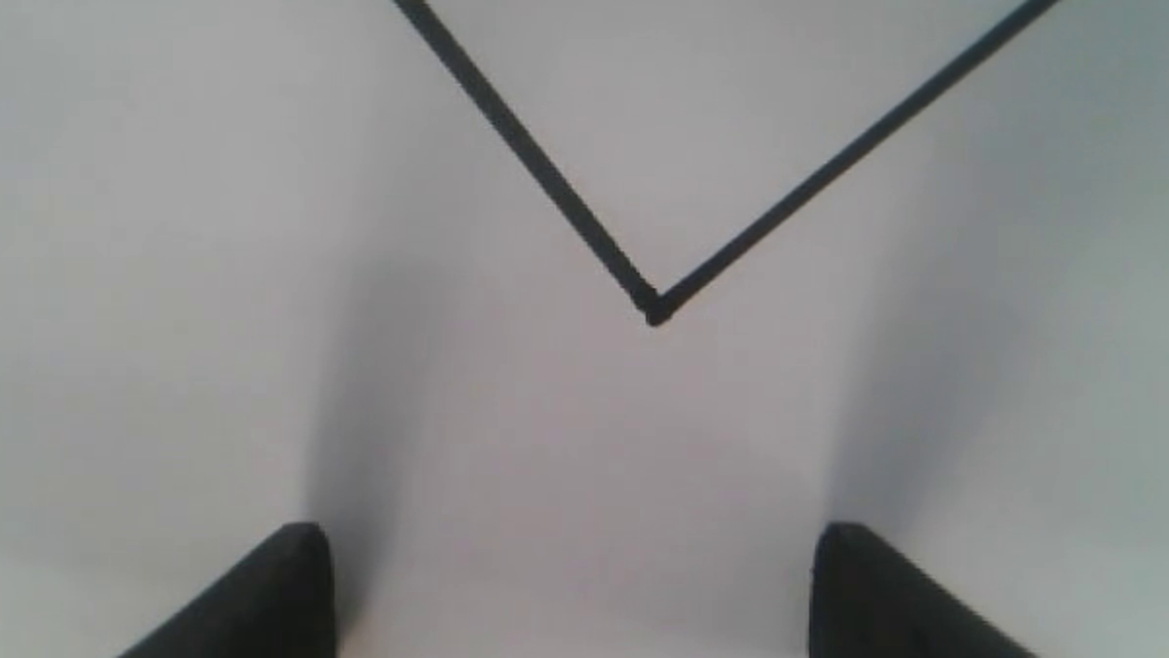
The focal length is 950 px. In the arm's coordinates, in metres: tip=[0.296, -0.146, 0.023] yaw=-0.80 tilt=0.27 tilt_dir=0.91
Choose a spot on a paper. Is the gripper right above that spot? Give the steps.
Paper: pixel (176, 207)
Where the gripper would land: (574, 563)
Error right in the image ≈ -0.054 m
Error up in the image ≈ 0.048 m
Image right, in the arm's axes = (cos(yaw), sin(yaw)) = (cos(-0.80), sin(-0.80)) = (0.697, -0.717)
Image up, in the arm's axes = (-sin(yaw), cos(yaw)) = (0.717, 0.697)
Move = error right * image right + error up * image up = -0.054 * (0.697, -0.717) + 0.048 * (0.717, 0.697) = (-0.003, 0.072) m
New position = tip + move = (0.296, -0.146) + (-0.003, 0.072) = (0.293, -0.074) m
Length of the move = sqrt((-0.003)^2 + 0.072^2) = 0.072 m
Lined up (within 0.02 m)? 0.072 >= 0.02, so no
